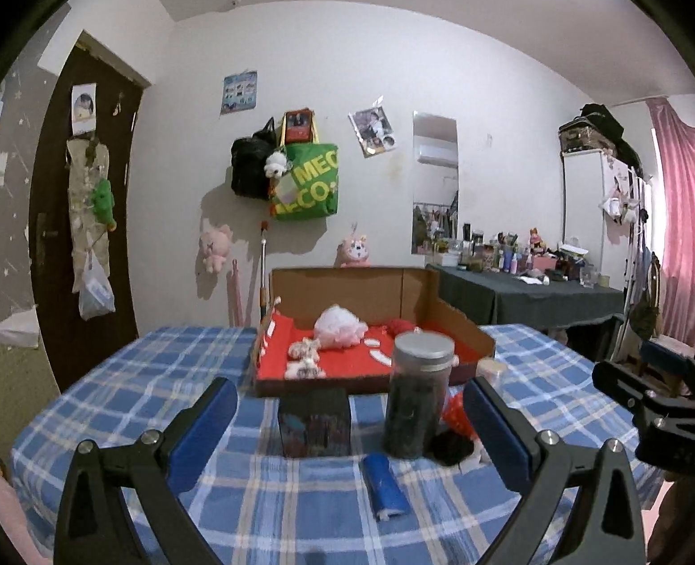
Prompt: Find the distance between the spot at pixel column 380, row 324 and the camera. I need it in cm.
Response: Approximately 61.4 cm.

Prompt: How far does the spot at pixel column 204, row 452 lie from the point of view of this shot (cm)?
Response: Approximately 7.0 cm.

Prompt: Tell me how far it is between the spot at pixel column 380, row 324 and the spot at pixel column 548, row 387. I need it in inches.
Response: Approximately 15.1 in.

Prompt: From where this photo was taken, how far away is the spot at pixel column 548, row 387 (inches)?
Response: Approximately 13.3 in.

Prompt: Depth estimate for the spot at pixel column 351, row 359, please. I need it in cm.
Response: Approximately 46.1 cm.

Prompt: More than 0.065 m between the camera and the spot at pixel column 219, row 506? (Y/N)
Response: Y.

